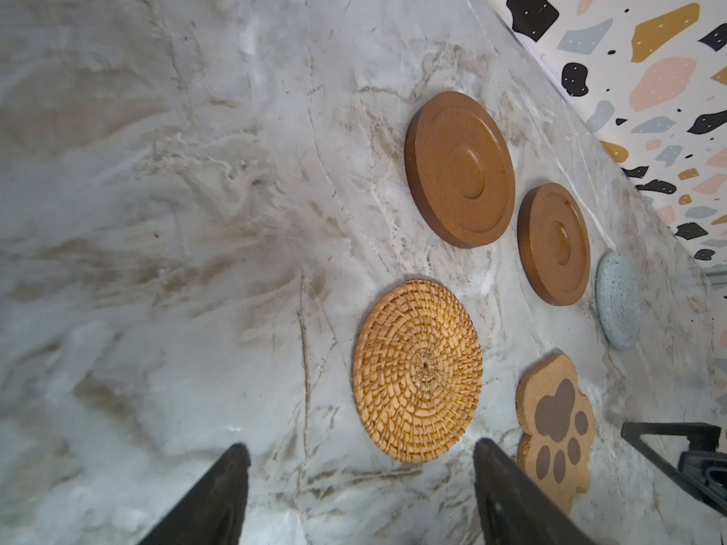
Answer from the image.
Judging from the image, how far is the point at (556, 376) from the grey-blue woven round at (619, 302)?
Answer:
Around 0.159 meters.
camera to the point at (350, 174) distance pls
Answer:
I'd estimate 0.188 meters.
Estimate, in the real 3D scene, the distance from the point at (335, 318) to the point at (450, 175).
Answer:
Approximately 0.130 meters.
Ranking the grey-blue woven round at (619, 302) and the point at (450, 175) by distance from the camera, which comes out farther?
Answer:
The grey-blue woven round at (619, 302) is the farther one.
